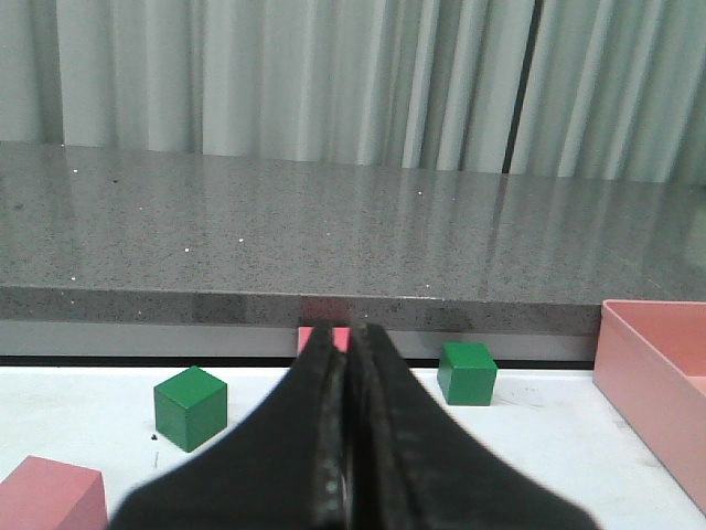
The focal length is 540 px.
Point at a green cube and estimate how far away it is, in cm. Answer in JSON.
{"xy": [190, 400], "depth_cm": 48.0}
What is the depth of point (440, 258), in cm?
71.6
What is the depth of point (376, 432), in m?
0.08
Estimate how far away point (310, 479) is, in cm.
6.2
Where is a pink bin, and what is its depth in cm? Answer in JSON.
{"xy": [651, 358], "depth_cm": 53.4}
